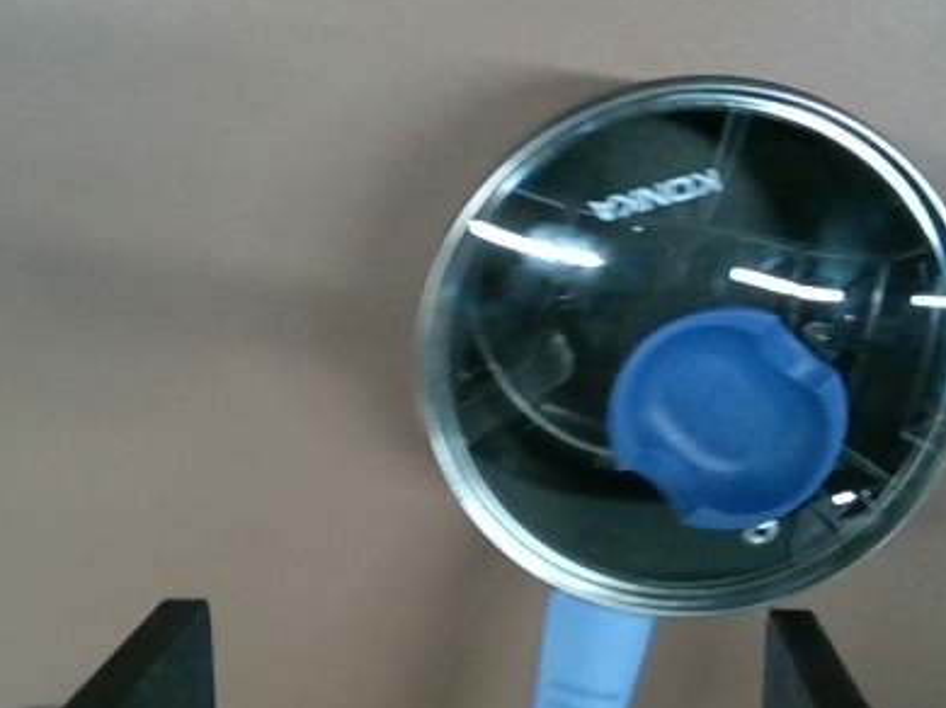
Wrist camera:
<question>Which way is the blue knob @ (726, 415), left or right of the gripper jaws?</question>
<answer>right</answer>
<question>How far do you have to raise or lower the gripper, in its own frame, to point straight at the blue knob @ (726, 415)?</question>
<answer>up by 0.027 metres</answer>
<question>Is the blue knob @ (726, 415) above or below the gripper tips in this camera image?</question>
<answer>above</answer>
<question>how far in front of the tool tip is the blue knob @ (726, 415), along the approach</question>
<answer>0.082 metres</answer>
